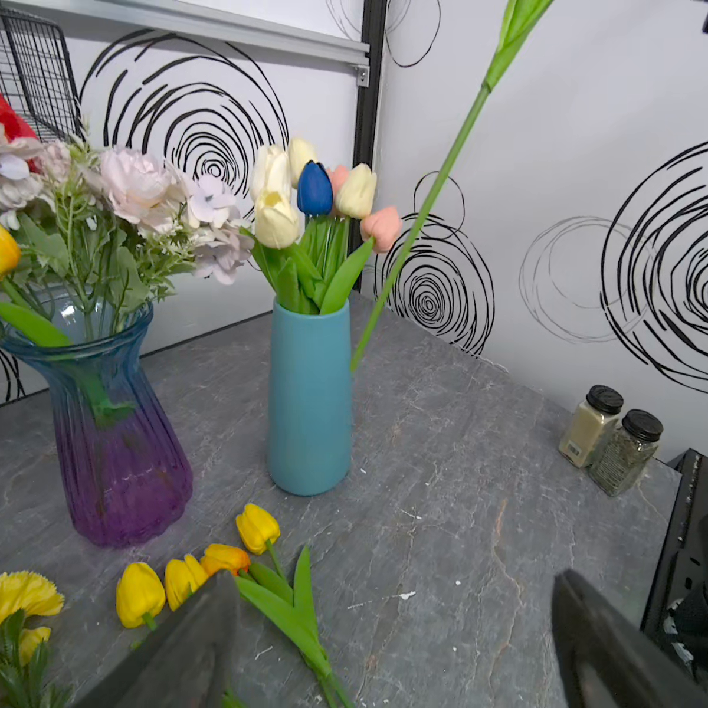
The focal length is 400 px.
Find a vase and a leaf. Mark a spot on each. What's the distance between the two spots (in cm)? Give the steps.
Vase: at (312, 379), depth: about 38.1 cm
Leaf: at (347, 274), depth: about 36.4 cm
Offset across the image: about 9.9 cm
Depth offset = 38.1 - 36.4 = 1.7 cm
Total distance = sqrt(offset across the image^2 + depth offset^2) = sqrt(9.9^2 + 1.7^2) = 10.0 cm
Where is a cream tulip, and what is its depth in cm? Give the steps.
Location: (355, 195)
Opposite edges: (346, 215), (372, 173)
Apparent size = sqrt((372 - 346)^2 + (215 - 173)^2) = 49 px
Physical size: about 4.2 cm
Depth = focal length * physical size / apparent size = 400 * 4.2 / 49 = 34.3 cm
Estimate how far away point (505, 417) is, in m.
0.621
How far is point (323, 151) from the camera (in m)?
0.766
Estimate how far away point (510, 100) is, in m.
0.619
